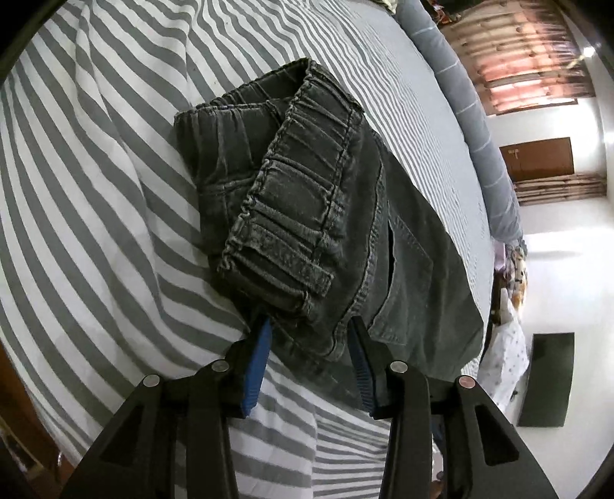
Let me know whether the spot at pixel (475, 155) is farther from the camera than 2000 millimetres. no
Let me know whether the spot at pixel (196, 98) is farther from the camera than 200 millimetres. no
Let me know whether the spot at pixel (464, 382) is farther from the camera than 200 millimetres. no
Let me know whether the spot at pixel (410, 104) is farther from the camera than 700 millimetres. no
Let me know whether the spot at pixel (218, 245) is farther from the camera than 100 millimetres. yes
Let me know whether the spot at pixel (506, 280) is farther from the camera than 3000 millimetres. no
